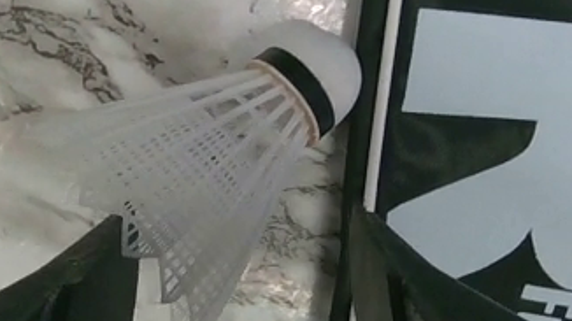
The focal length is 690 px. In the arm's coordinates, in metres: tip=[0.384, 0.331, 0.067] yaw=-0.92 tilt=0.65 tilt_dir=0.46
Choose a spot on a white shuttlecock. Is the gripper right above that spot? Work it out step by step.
White shuttlecock: at (192, 160)
Where the gripper would land: (231, 196)
Offset right in the picture ≈ -0.010 m
Offset up in the picture ≈ 0.010 m
Picture right, in the arm's axes = (cos(yaw), sin(yaw)) = (cos(-0.92), sin(-0.92)) = (0.606, -0.796)
Picture up, in the arm's axes = (-sin(yaw), cos(yaw)) = (0.796, 0.606)
Move = offset right × picture right + offset up × picture up = -0.010 × (0.606, -0.796) + 0.010 × (0.796, 0.606) = (0.002, 0.014) m
Target = tip + move = (0.384, 0.331) + (0.002, 0.014) = (0.386, 0.345) m
Distance to move = √(0.002² + 0.014²) = 0.014 m
Lined up (within 0.02 m)? 0.014 < 0.02, so yes
